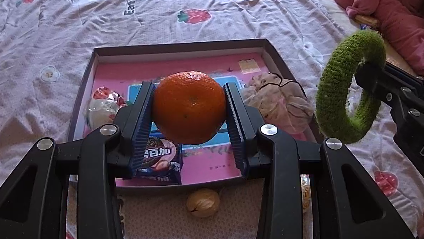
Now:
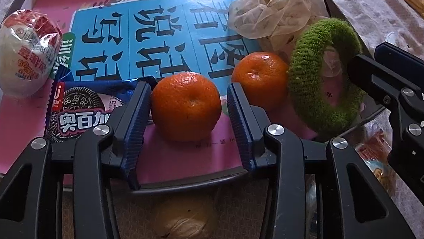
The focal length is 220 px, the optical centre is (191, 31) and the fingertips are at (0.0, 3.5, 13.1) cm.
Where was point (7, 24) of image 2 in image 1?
[95, 97]
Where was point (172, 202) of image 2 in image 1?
[198, 191]
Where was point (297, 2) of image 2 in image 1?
[269, 93]
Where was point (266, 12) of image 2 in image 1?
[254, 100]
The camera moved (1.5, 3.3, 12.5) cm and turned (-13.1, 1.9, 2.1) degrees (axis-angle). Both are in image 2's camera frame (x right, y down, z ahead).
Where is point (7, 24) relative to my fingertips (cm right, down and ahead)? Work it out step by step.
Match in image 1: (95, 97)
Lens distortion: too large to triangulate
Depth ≈ 11.8 cm
Right of the camera ≈ -13.4 cm
Down from the camera ≈ -0.5 cm
Offset = (right, down, depth) − fingertips = (-13.4, -0.5, 11.8) − (0.0, 3.5, 13.1) = (-13.4, -4.0, -1.3) cm
Between the fingers? no
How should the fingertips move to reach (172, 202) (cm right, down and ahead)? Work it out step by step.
Match in image 1: (198, 191)
Lens distortion: too large to triangulate
Depth ≈ 8.2 cm
Right of the camera ≈ -0.9 cm
Down from the camera ≈ 8.2 cm
Offset = (right, down, depth) − fingertips = (-0.9, 8.2, 8.2) − (0.0, 3.5, 13.1) = (-0.9, 4.7, -4.9) cm
Between the fingers? no
